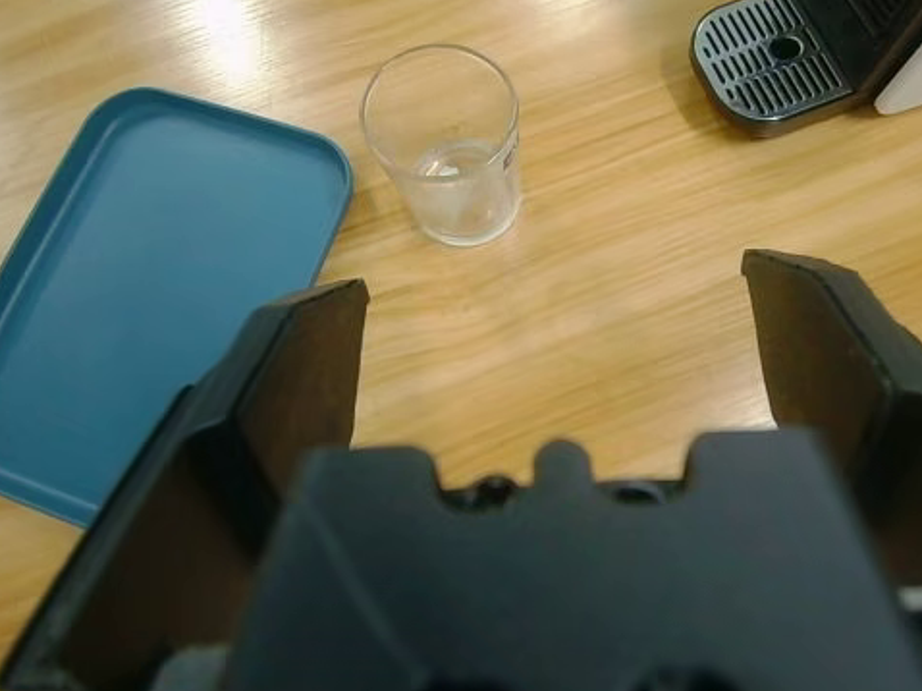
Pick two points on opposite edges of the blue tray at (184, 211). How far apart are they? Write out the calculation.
Physical size ~ 24.3 cm
Edge pixels: (28, 504), (246, 115)
Apparent size = sqrt((246 - 28)**2 + (504 - 115)**2) = 446 px
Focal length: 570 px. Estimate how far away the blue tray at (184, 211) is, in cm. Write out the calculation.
Depth = focal length * physical size / apparent size = 570 * 24.3 / 446 = 31.1 cm
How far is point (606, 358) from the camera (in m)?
0.316
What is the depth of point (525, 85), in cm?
36.1
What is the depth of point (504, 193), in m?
0.296
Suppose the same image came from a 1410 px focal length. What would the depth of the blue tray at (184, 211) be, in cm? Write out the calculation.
Depth = focal length * physical size / apparent size = 1410 * 24.3 / 446 = 76.8 cm
